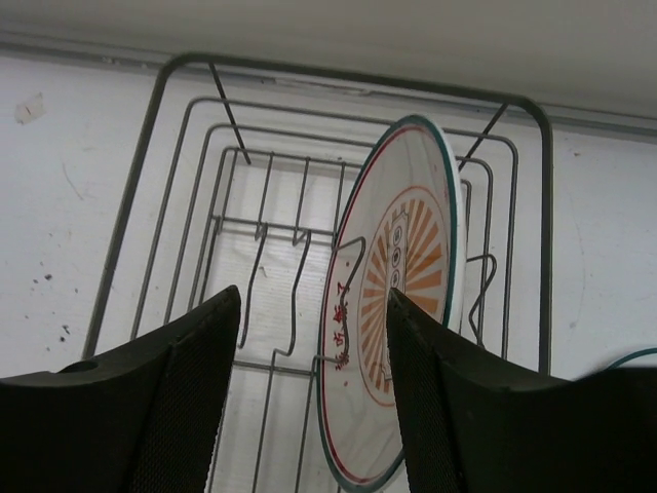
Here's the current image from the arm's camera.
Operator: what is distance of the spot at x=68, y=42 to the camera
A) 37.8 centimeters
B) 19.2 centimeters
C) 5.0 centimeters
D) 9.8 centimeters
Robot: A
Operator: What's the distance from my viewpoint to the spot at x=492, y=479?
A) 6.0 centimeters
B) 10.0 centimeters
Robot: A
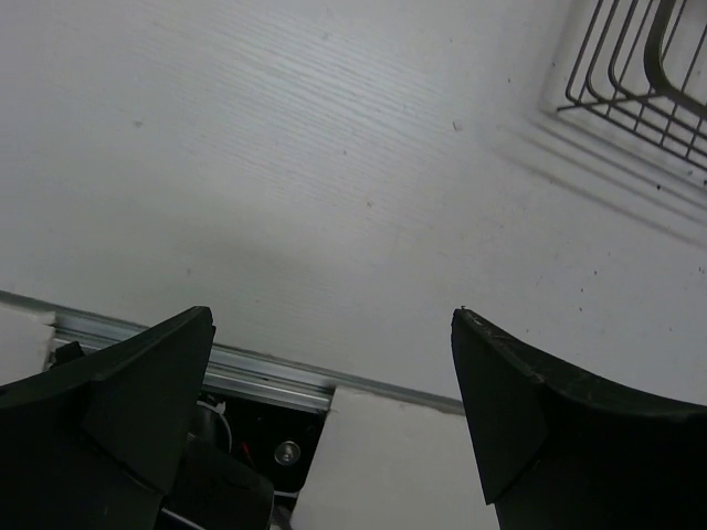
Operator: what is distance of the spot at x=587, y=383 to the camera
A) 38.2 centimeters
B) 17.8 centimeters
C) 3.9 centimeters
D) 8.3 centimeters
Robot: D
Operator: What's the distance from my viewpoint to the spot at x=676, y=138?
A) 64.2 centimeters
B) 37.8 centimeters
Robot: B
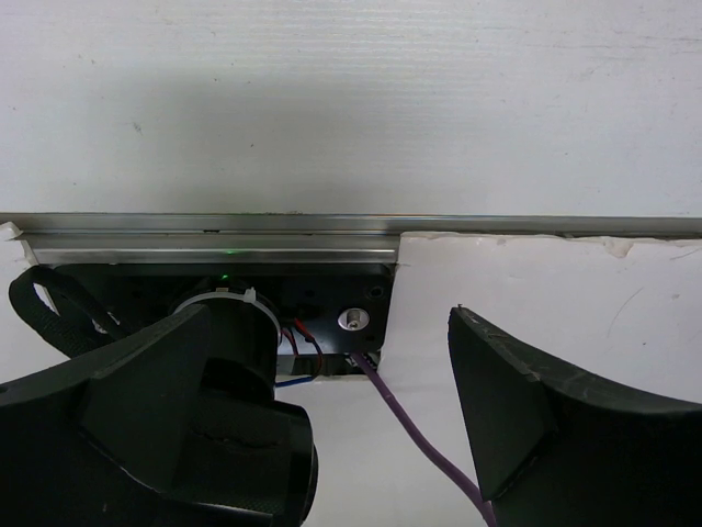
Operator: what is distance of the spot at x=544, y=221 to the camera
A) 14.5 centimeters
B) 43.0 centimeters
C) 74.0 centimeters
D) 24.9 centimeters
Robot: D
Operator: What's the distance from my viewpoint to the spot at x=483, y=209?
A) 24.0 centimeters
B) 15.4 centimeters
Robot: A
